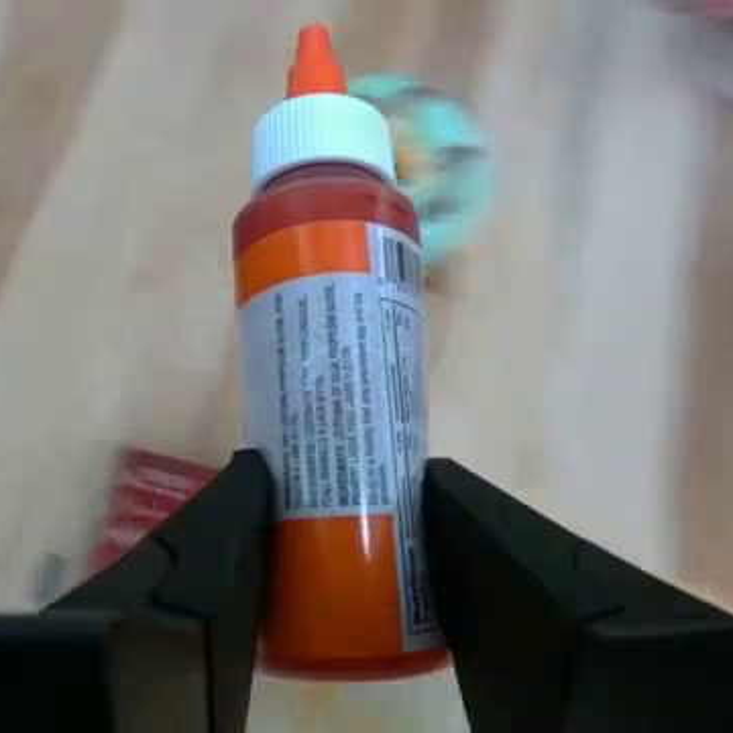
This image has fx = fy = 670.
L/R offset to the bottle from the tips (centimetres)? Roughly 0.4cm left.
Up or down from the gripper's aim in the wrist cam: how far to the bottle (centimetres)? I'd say 1.8cm up.
